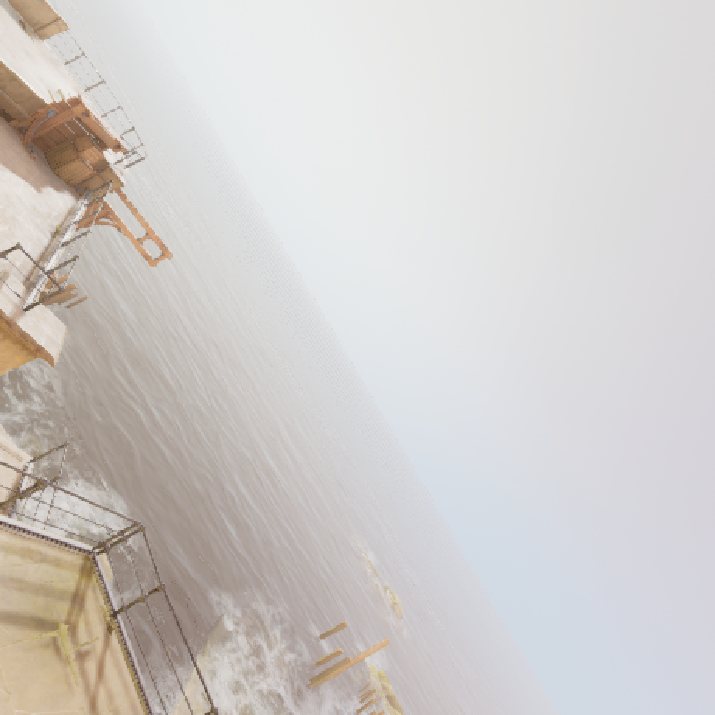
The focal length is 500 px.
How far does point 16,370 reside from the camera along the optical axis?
963 inches

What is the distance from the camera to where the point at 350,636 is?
150ft

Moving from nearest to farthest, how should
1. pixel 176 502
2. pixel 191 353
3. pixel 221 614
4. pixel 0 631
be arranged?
pixel 0 631 < pixel 221 614 < pixel 176 502 < pixel 191 353

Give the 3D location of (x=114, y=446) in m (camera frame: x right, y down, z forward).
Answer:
(-12.91, 4.97, 28.12)

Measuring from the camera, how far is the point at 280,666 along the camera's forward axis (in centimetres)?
2905

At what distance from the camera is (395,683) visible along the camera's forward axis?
50275mm

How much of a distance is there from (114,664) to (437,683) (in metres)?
75.9

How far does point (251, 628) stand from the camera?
2825 centimetres

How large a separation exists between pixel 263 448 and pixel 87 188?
39.2 meters

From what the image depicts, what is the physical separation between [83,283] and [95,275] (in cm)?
313

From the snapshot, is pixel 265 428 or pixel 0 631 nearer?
pixel 0 631

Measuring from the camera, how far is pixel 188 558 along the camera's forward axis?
92.6 ft

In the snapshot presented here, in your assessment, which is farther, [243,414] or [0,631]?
[243,414]

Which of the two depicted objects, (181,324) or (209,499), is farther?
(181,324)

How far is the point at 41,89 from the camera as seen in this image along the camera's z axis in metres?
16.9

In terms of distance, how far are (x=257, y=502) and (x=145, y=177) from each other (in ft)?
194

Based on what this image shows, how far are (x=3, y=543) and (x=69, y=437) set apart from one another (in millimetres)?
19140

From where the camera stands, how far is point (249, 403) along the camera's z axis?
6089cm

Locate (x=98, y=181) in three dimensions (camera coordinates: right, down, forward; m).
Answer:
(-9.30, -6.35, 19.70)

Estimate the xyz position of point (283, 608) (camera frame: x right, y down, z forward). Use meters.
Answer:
(-5.16, 18.31, 35.76)

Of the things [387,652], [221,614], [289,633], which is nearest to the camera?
[221,614]

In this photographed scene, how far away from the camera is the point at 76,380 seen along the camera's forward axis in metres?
28.7

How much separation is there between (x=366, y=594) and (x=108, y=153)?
55.4 metres
